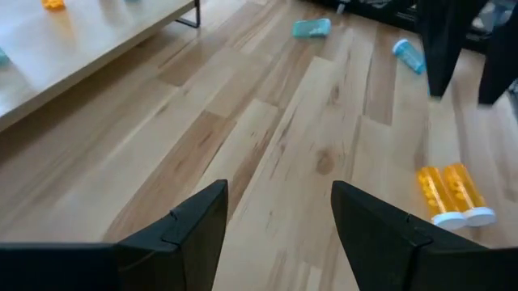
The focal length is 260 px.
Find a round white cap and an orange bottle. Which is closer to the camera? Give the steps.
Round white cap: pixel (403, 40), depth ≈ 44.2 cm
Orange bottle: pixel (448, 219), depth ≈ 24.1 cm
Compare the depths: 24.1 < 44.2
Answer: orange bottle
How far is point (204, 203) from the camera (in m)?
0.081
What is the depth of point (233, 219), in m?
0.230
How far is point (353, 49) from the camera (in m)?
0.445
